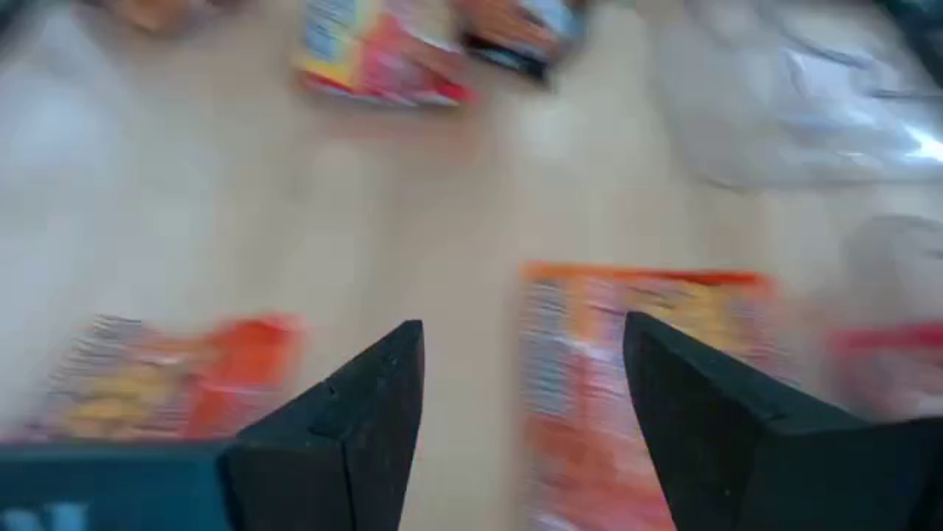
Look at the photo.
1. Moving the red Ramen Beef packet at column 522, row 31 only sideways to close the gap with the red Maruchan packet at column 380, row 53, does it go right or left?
Left
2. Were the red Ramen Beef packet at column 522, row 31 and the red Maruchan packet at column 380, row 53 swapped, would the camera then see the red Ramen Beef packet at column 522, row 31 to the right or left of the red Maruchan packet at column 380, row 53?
Left
